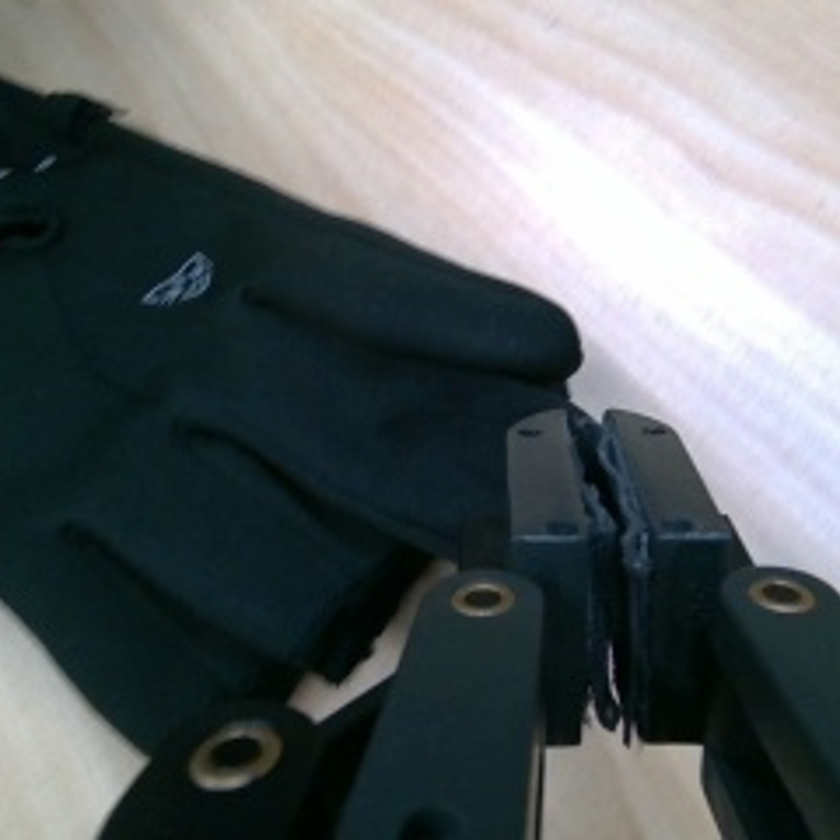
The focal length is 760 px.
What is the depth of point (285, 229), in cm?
17.5
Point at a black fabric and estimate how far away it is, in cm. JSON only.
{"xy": [173, 393], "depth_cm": 15.5}
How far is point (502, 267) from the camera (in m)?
0.175
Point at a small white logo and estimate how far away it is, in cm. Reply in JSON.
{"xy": [183, 288], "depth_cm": 17.0}
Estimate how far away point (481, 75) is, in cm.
20.0
